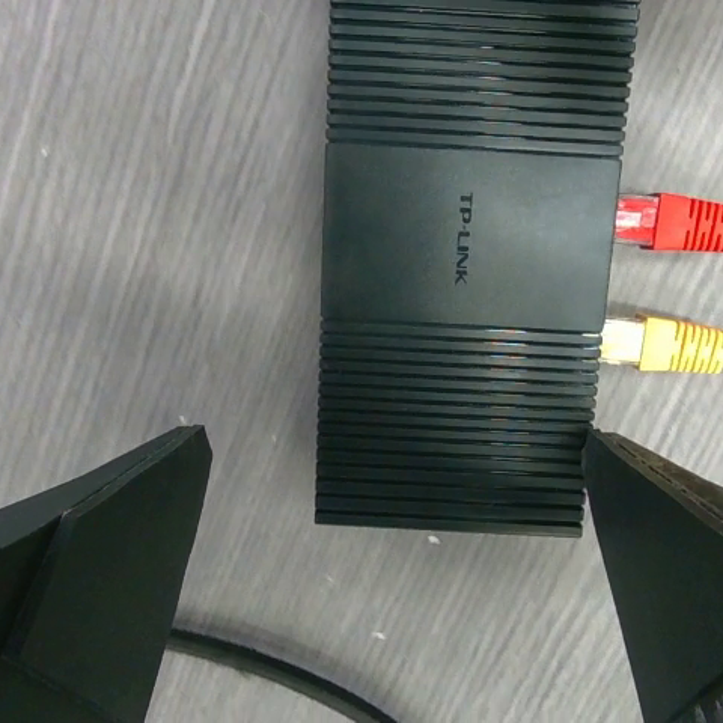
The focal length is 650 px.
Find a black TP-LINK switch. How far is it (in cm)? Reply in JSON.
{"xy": [479, 83], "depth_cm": 13.7}
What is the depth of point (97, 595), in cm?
9.6
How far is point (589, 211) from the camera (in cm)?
14.3
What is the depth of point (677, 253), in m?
0.170
